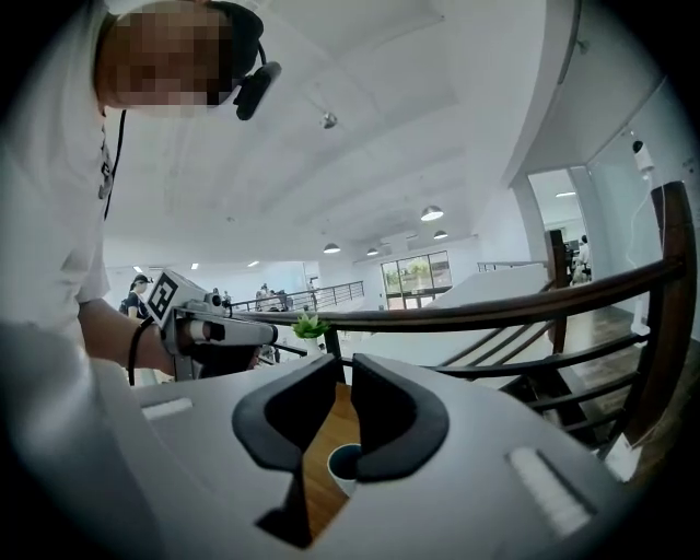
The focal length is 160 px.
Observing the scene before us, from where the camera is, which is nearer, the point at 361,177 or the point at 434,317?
the point at 434,317

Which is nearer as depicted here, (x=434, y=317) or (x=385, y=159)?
(x=434, y=317)

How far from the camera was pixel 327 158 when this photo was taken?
312.9 cm

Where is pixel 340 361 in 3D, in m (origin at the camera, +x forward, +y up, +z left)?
(0.785, -0.442, 0.027)

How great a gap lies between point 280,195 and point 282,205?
537mm

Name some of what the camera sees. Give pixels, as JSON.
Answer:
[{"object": "cup", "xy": [340, 464]}]

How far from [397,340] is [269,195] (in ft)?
14.963

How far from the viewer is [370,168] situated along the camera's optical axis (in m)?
3.659

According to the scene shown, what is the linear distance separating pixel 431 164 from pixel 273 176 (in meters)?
3.932

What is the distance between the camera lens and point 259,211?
15.173 ft

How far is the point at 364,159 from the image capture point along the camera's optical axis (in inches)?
129.81

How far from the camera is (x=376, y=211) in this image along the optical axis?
569.3 centimetres

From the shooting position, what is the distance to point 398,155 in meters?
3.235

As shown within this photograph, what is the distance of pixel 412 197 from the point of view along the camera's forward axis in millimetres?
4983

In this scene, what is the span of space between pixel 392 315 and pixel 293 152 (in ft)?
11.865

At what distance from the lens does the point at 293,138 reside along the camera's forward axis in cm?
241.9

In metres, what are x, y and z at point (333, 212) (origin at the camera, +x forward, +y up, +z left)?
(5.539, 2.190, 0.450)

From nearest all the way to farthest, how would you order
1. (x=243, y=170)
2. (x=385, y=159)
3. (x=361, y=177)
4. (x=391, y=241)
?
(x=243, y=170)
(x=385, y=159)
(x=361, y=177)
(x=391, y=241)
